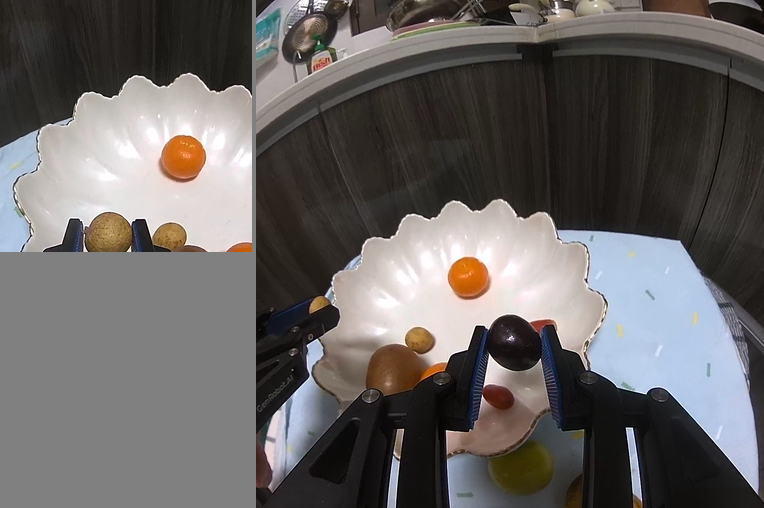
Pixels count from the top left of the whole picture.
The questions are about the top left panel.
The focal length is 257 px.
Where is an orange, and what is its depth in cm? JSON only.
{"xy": [183, 155], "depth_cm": 23.5}
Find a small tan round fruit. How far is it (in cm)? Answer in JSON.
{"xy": [108, 235], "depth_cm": 10.7}
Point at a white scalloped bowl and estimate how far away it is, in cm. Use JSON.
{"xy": [129, 145], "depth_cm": 27.3}
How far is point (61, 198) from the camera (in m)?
0.216
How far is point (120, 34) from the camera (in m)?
0.469
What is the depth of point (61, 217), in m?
0.207
